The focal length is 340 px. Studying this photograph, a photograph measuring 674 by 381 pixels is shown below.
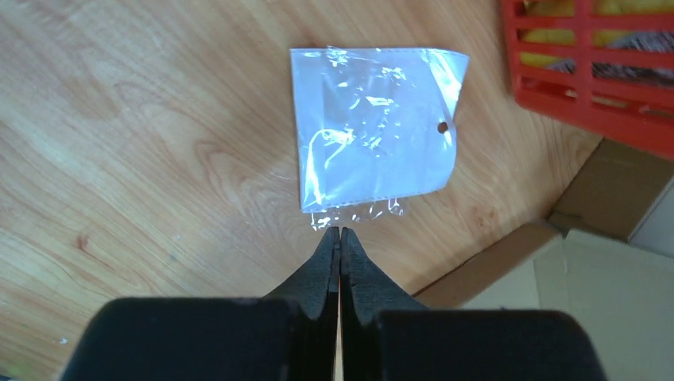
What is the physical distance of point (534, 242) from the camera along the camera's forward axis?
0.270 meters

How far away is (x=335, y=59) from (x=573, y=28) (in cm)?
11.9

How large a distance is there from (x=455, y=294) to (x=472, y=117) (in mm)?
130

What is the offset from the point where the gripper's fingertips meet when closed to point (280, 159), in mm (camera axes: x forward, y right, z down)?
(51, -35, -38)

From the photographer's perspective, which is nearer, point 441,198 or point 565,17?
point 565,17

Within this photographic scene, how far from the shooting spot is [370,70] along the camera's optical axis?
20.0 cm

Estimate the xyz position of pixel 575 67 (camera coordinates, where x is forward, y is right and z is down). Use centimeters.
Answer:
(17.4, 11.9, -6.5)

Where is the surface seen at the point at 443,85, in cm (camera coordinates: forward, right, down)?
(21.8, 6.4, -6.9)

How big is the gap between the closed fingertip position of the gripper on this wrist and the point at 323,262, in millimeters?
47

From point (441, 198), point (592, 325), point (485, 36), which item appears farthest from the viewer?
point (592, 325)

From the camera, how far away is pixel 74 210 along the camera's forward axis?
173mm

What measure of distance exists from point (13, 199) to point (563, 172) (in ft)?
1.200

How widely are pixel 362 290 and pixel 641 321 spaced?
0.927 ft

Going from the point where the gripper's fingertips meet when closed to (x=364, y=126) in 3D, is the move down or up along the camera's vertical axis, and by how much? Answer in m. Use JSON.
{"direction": "up", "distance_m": 0.059}

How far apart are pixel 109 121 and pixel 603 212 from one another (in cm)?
33.2

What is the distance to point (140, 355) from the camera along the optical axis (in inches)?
1.19

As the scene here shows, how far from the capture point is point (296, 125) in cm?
19.7

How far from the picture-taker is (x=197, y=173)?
0.187 metres

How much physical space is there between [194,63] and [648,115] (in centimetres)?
21.3

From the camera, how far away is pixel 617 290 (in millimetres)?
254

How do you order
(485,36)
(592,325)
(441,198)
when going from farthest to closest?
1. (592,325)
2. (441,198)
3. (485,36)

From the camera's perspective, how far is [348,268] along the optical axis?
9.8 cm

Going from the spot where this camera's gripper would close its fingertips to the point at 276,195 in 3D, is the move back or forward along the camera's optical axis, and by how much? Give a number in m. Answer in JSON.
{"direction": "forward", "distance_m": 0.058}

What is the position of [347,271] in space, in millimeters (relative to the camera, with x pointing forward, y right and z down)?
(96, 1, 22)

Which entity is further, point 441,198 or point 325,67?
point 441,198

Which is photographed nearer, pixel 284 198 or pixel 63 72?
pixel 63 72

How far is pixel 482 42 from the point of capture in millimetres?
220
